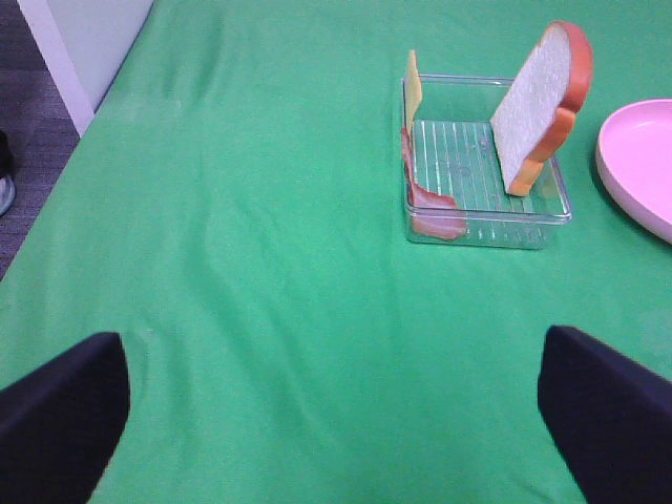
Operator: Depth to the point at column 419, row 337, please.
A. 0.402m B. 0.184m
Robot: A
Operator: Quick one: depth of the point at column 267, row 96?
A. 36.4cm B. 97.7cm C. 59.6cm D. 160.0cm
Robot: C
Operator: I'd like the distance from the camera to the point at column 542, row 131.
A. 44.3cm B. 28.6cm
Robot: A
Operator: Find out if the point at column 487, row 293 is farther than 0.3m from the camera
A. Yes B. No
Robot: A
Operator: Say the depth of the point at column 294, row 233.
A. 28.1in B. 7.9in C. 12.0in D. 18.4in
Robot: D
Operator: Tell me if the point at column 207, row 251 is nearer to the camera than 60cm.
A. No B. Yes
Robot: B
